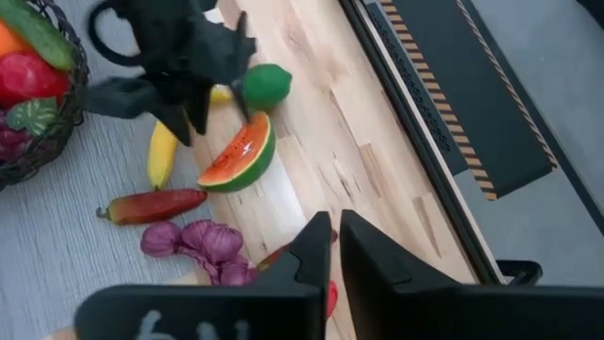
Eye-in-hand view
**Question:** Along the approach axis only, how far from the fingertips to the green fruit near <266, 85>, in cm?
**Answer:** 37.6 centimetres.

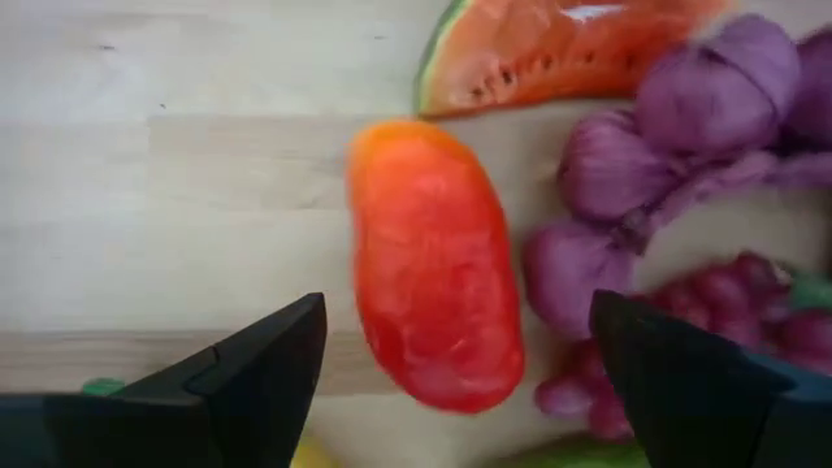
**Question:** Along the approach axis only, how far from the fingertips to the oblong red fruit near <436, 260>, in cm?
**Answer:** 4.4 centimetres.

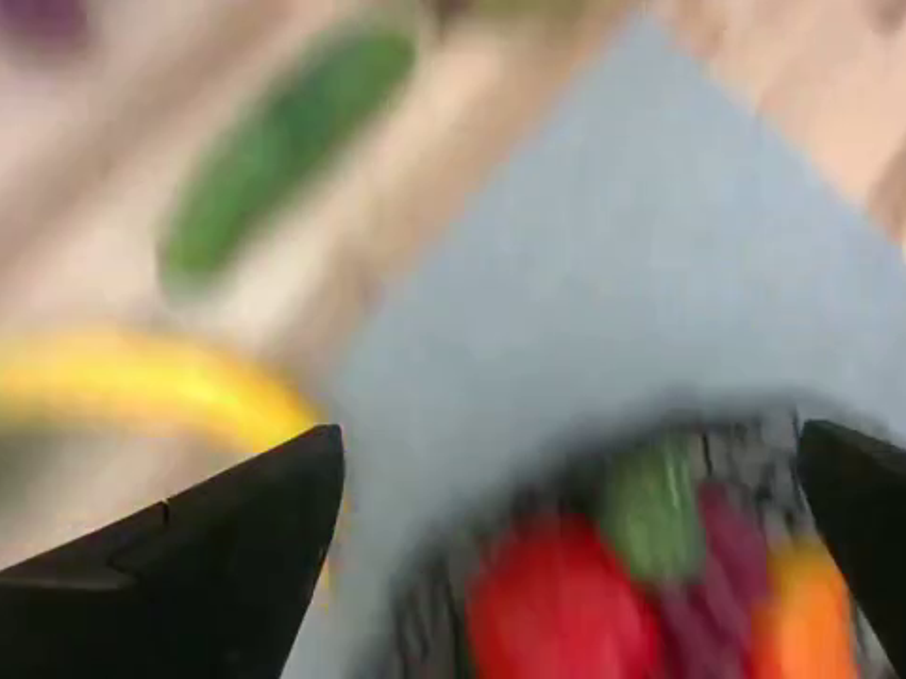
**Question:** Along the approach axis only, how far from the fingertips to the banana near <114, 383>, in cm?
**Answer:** 14.1 centimetres.

